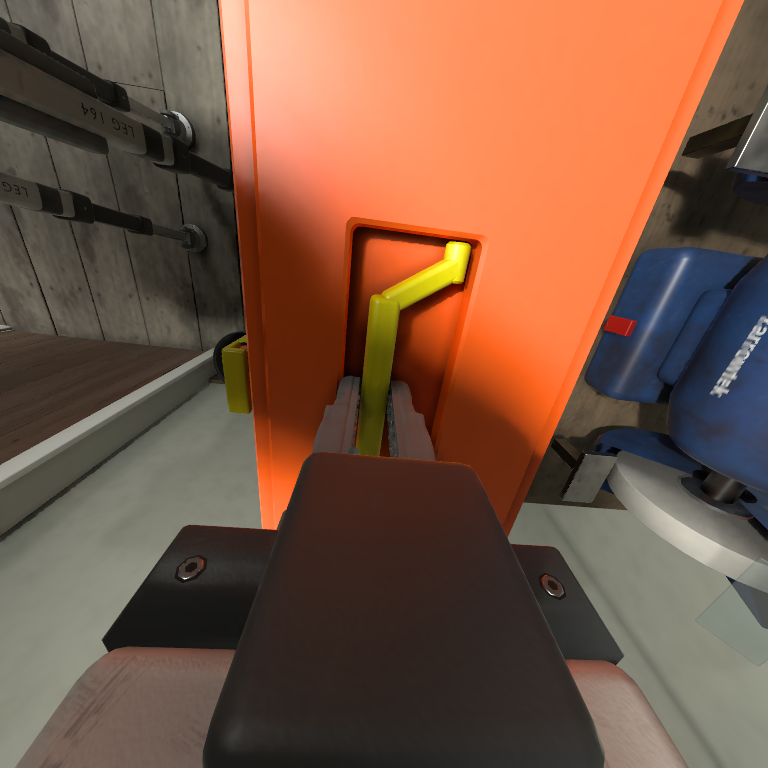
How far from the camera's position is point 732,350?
0.676 feet

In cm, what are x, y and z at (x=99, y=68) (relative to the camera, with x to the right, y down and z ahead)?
(-86.5, -95.9, 84.8)

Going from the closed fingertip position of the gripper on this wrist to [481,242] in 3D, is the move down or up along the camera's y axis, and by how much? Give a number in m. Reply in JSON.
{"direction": "up", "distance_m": 0.070}

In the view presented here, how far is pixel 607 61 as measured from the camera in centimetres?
10.4

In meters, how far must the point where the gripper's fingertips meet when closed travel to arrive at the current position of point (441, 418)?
0.044

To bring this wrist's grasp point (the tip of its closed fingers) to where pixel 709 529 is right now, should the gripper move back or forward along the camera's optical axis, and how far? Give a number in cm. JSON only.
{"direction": "forward", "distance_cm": 5.1}

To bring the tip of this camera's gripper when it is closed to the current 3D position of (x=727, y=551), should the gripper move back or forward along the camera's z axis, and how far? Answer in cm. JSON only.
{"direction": "forward", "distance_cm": 3.6}

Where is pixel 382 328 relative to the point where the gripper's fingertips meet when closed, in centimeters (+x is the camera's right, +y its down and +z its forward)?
(0.5, -3.2, -3.1)

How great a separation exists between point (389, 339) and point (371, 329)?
0.010m

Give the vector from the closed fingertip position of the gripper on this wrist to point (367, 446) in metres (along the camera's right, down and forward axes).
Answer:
(-0.004, 0.033, -0.002)

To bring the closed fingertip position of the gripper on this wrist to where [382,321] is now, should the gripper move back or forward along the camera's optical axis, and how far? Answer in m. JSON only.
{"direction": "back", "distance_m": 0.032}

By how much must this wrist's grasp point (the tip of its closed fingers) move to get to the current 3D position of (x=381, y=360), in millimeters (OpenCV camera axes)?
(5, -17, -23)

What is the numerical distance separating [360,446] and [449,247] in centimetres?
11.7

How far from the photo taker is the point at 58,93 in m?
0.360

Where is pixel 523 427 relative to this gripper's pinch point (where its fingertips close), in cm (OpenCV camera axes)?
(9.2, 2.2, 0.3)

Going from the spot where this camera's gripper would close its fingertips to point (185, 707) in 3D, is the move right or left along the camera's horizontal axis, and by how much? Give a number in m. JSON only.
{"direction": "left", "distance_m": 0.018}

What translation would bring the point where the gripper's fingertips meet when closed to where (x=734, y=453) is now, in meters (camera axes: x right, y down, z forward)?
(0.264, 0.047, 0.037)

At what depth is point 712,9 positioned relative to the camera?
0.100 meters

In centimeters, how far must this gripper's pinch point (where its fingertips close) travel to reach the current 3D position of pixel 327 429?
6.2
